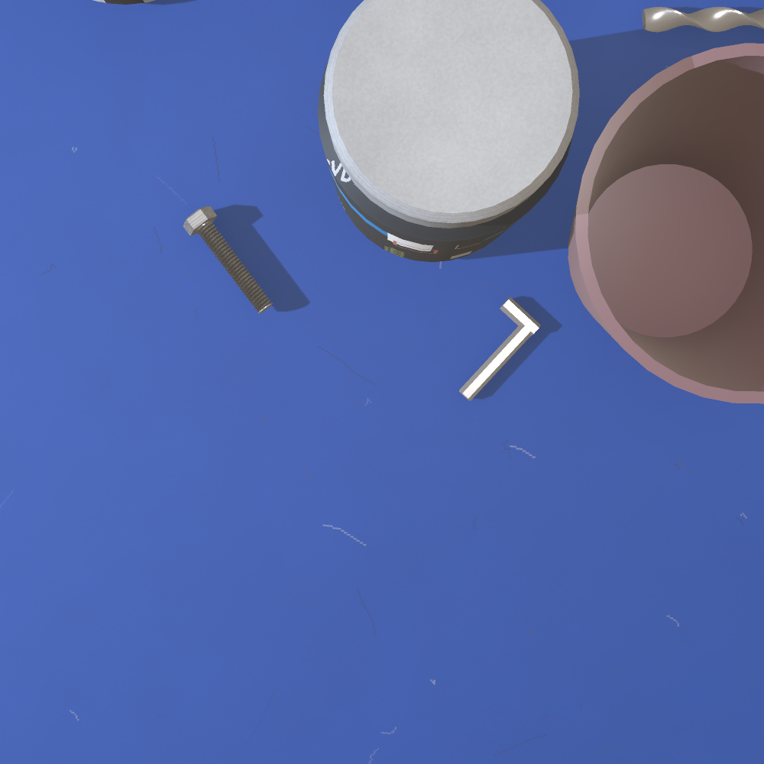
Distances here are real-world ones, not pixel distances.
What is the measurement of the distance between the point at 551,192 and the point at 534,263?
2.3cm

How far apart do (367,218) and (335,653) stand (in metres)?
0.150

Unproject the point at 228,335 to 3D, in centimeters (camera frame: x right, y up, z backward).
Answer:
(-5.0, 1.5, -32.2)

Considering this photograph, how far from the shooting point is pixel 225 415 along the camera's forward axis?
1.062 ft

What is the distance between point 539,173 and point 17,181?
0.181 metres

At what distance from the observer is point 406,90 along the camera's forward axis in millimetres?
225

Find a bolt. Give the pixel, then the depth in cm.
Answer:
[226,256], 31.4 cm

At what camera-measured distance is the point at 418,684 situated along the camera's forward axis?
0.328 metres

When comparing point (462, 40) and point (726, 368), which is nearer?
point (462, 40)

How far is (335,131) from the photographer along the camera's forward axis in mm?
226

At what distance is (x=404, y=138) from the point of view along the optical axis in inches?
8.86

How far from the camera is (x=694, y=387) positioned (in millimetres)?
243

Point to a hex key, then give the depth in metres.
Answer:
[503, 350], 0.318 metres

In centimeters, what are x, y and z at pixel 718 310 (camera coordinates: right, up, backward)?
(10.8, 2.3, -31.8)

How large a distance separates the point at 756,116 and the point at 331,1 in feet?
0.448

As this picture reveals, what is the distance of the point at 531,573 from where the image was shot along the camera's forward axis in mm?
326

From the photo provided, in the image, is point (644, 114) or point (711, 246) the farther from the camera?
point (711, 246)

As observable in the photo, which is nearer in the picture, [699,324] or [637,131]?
[637,131]

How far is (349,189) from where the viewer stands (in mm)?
244
